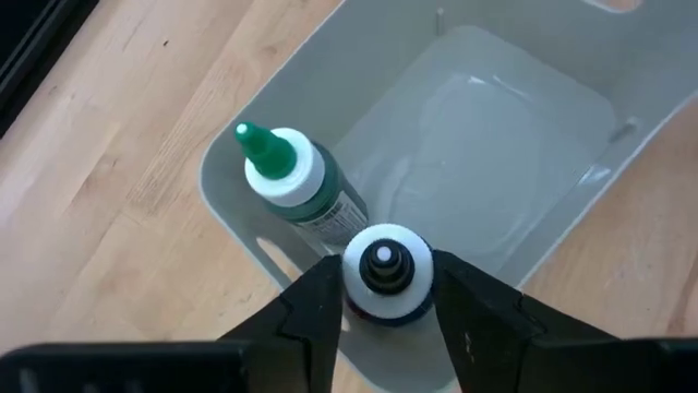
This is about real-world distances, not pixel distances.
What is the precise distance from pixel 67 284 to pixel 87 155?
0.101m

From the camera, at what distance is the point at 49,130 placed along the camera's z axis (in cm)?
29.7

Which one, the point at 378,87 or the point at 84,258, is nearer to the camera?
the point at 378,87

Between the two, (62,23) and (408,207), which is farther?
(62,23)

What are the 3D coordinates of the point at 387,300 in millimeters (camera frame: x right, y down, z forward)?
(10, 28, 97)

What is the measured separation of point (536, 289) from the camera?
0.184m

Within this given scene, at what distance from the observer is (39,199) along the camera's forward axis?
28.0 centimetres

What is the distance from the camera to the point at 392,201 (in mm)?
212

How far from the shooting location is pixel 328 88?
18.9 centimetres

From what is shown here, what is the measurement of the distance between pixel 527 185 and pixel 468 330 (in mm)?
142

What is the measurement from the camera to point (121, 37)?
0.306m

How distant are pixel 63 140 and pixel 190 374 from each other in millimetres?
345

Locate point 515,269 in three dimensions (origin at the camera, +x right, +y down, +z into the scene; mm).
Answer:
(81, 34, 175)

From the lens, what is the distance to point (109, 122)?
284mm

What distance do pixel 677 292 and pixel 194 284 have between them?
0.268 metres

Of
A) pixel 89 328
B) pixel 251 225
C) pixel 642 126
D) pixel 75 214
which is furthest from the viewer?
pixel 75 214

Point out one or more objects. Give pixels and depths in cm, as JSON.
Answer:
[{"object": "green-tipped bottle", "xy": [292, 180], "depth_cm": 12.2}, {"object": "round white cap", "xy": [384, 271], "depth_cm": 9.7}, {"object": "tray", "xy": [491, 142], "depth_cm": 20.7}]

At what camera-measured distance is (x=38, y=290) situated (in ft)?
0.846
